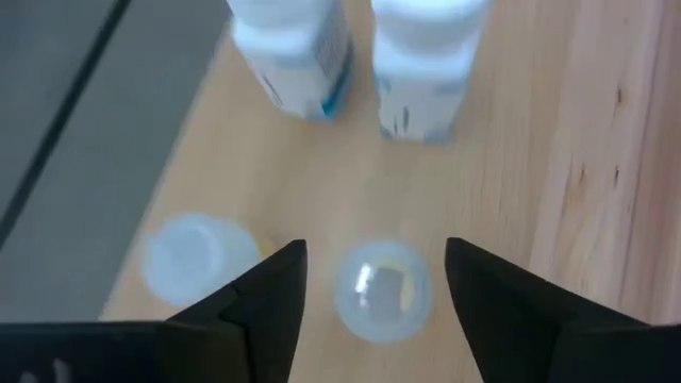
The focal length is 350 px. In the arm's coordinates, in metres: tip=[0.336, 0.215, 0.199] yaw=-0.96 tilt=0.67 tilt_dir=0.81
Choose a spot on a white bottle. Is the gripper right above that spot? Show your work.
White bottle: at (289, 32)
Spot straight below the gripper: (375, 255)
Gap right in the picture ≈ -0.029 m
Gap up in the picture ≈ 0.084 m
Picture right, in the arm's axes = (cos(yaw), sin(yaw)) = (cos(-0.96), sin(-0.96)) = (0.574, -0.819)
Picture up, in the arm's axes = (-sin(yaw), cos(yaw)) = (0.819, 0.574)
Move = gap right · picture right + gap up · picture up = -0.029 · (0.574, -0.819) + 0.084 · (0.819, 0.574) = (0.052, 0.072) m
Target = tip + move = (0.336, 0.215) + (0.052, 0.072) = (0.388, 0.287) m
Distance to move = √(0.052² + 0.072²) = 0.089 m
Lined up (within 0.02 m)? 0.089 ≥ 0.02, so no
